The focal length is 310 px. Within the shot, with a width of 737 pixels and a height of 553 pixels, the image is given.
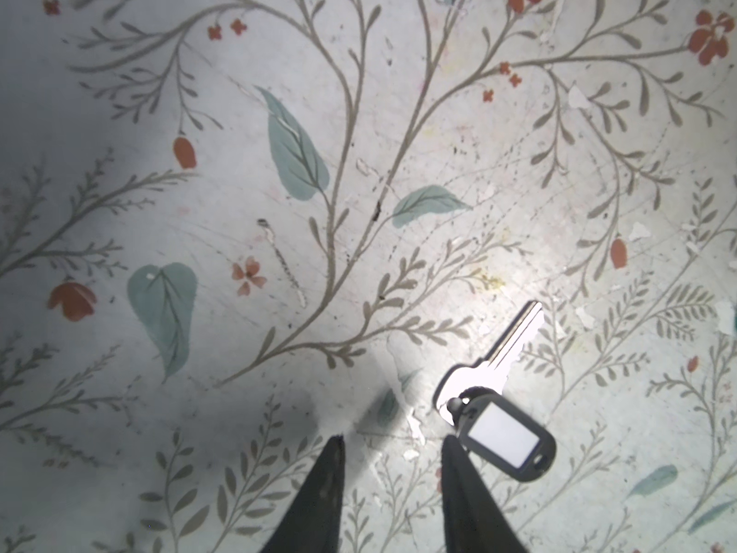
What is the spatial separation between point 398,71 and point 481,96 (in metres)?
0.029

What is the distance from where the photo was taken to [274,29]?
0.307 ft

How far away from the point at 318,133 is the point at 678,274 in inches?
5.79

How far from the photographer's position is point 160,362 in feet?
0.339

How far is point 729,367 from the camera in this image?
0.406 ft

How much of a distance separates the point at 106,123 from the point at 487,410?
0.148 m

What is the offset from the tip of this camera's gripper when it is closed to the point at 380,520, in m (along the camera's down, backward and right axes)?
(0.036, -0.024, -0.001)

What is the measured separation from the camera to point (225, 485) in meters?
0.110

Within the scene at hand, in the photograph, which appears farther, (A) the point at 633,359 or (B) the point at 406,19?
(A) the point at 633,359

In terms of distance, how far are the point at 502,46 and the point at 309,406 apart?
0.130 meters

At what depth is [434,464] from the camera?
11.7cm

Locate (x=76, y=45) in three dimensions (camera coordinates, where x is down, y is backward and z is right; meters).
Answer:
(-0.059, -0.090, -0.079)

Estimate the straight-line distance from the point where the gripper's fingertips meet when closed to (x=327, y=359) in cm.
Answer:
3.4

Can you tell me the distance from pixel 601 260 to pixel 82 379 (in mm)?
180

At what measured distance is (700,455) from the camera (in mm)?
128

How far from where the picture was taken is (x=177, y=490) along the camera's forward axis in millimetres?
109

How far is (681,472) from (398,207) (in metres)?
0.168

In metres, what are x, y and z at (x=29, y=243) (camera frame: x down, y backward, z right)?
(-0.009, -0.096, -0.096)

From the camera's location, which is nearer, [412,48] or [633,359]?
[412,48]

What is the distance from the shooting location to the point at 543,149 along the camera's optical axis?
0.105 metres

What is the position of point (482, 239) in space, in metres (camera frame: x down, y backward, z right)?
(-0.012, -0.107, 0.040)

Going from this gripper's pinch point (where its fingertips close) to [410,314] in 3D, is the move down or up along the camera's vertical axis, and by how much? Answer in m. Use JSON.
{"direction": "up", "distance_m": 0.038}

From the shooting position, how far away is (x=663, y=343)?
0.119 meters

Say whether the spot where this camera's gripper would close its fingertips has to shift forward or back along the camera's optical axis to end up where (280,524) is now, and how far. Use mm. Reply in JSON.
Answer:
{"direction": "back", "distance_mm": 29}
